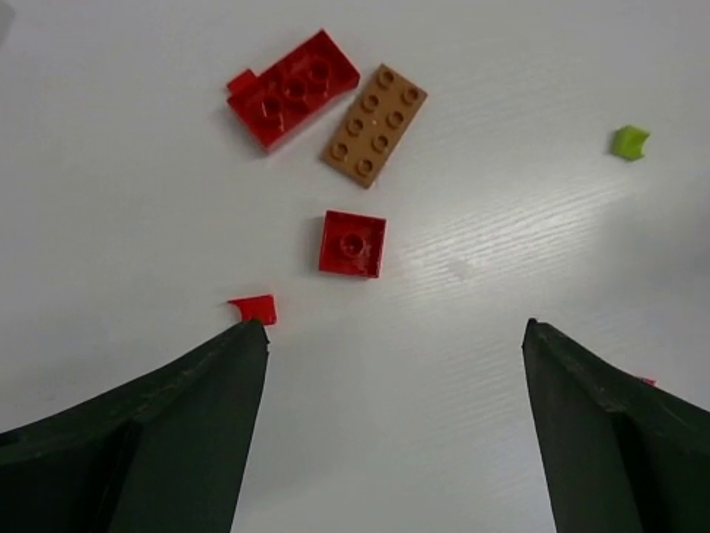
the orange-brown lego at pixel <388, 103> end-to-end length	6 cm
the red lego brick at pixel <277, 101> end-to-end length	6 cm
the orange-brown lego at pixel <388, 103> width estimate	3 cm
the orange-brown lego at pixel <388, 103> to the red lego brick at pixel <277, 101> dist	6 cm
